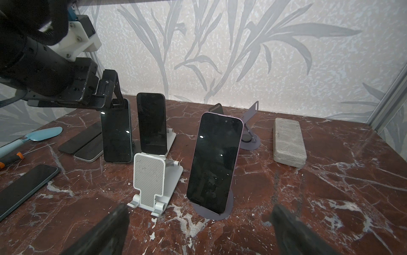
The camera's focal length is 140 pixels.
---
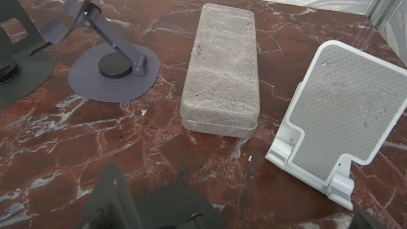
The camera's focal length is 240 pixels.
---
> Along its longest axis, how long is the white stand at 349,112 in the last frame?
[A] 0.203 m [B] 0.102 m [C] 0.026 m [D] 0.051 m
[B] 0.102 m
